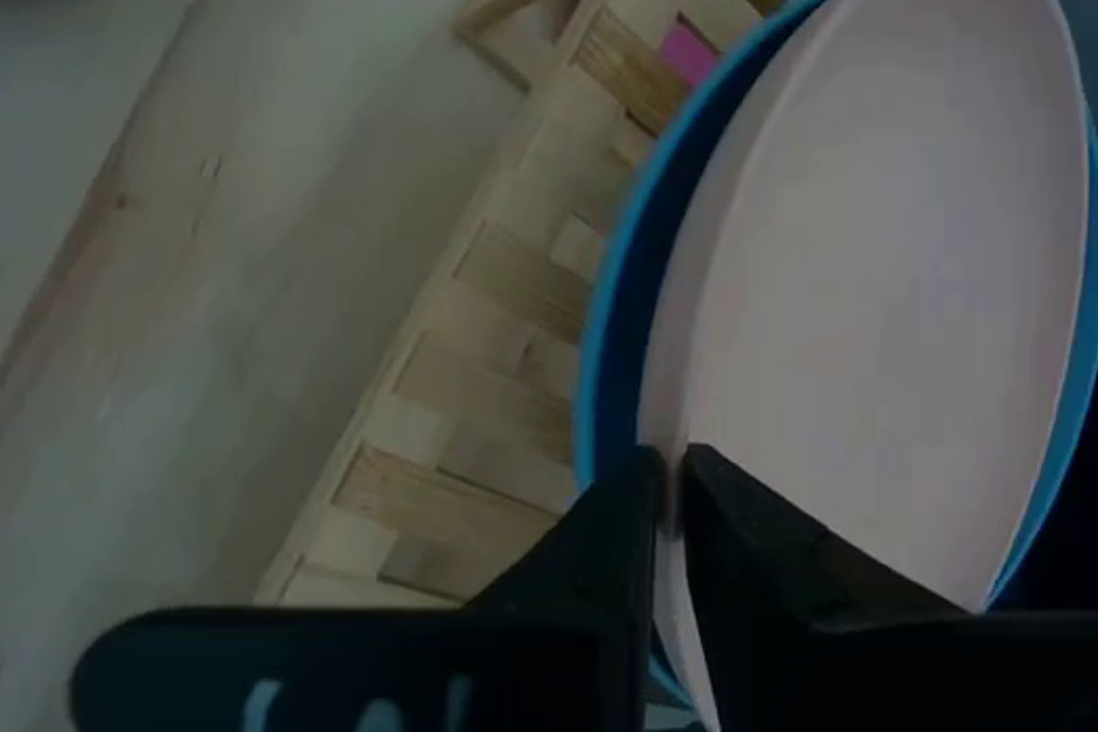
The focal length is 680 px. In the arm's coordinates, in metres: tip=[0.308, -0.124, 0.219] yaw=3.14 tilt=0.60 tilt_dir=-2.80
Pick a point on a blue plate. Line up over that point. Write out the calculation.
Blue plate: pixel (619, 354)
Where the gripper would land: (516, 407)
Offset right in the image ≈ 0.007 m
Offset up in the image ≈ 0.016 m
Image right, in the arm's axes = (cos(yaw), sin(yaw)) = (cos(3.14), sin(3.14)) = (-1.000, 0.002)
Image up, in the arm's axes = (-sin(yaw), cos(yaw)) = (-0.002, -1.000)
Move = offset right · image right + offset up · image up = 0.007 · (-1.000, 0.002) + 0.016 · (-0.002, -1.000) = (-0.007, -0.016) m
New position = tip + move = (0.308, -0.124) + (-0.007, -0.016) = (0.301, -0.140) m
Distance to move = √((-0.007)² + (-0.016)²) = 0.017 m
Lined up before the move (within 0.02 m)? 0.017 < 0.02, so yes
